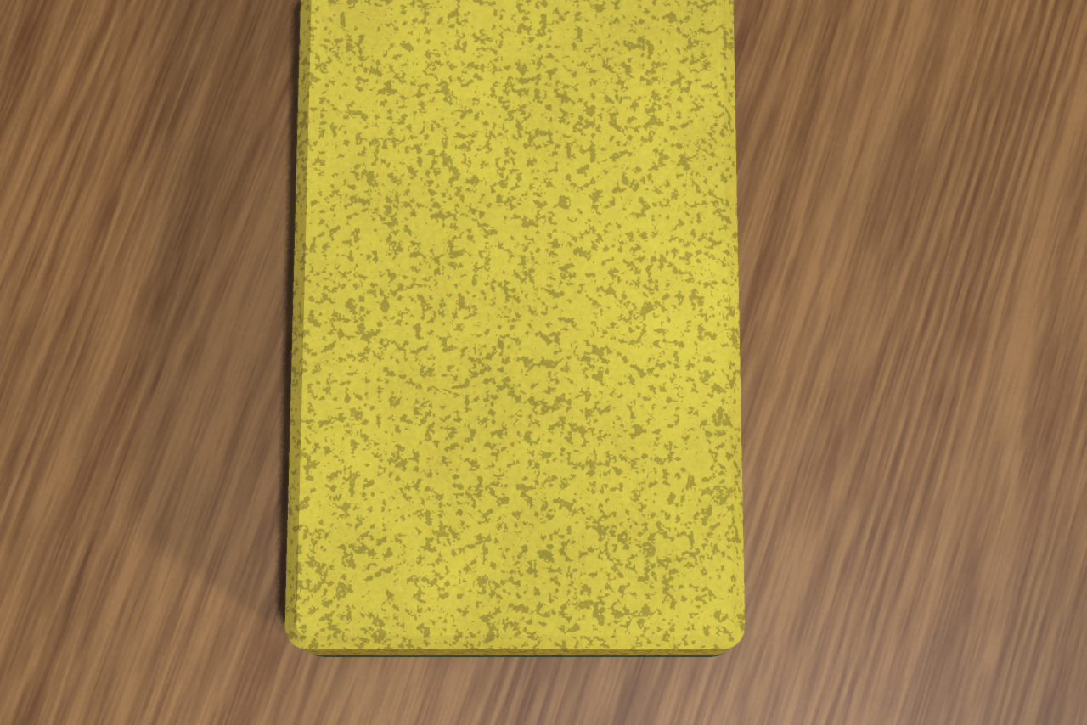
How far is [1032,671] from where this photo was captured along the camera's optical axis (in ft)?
1.09

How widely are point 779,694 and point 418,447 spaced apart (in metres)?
0.07

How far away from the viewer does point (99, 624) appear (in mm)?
334

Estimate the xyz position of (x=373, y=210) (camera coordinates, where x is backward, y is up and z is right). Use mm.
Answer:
(-320, 24, -27)

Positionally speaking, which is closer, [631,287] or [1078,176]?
[631,287]

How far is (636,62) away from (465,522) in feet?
0.26

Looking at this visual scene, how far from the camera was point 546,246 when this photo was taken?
31.9 cm

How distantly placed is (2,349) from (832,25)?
0.15 m

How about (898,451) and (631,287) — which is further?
(898,451)

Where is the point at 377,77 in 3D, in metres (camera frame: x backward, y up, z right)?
(-0.324, 0.046, -0.027)

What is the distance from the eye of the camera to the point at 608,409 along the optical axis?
1.029ft

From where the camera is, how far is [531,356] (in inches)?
12.42

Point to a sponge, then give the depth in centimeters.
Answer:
(515,331), 31.6 centimeters

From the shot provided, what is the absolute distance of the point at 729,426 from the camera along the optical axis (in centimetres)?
31.3

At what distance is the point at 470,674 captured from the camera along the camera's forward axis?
1.088 ft

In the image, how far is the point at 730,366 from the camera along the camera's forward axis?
1.034 feet
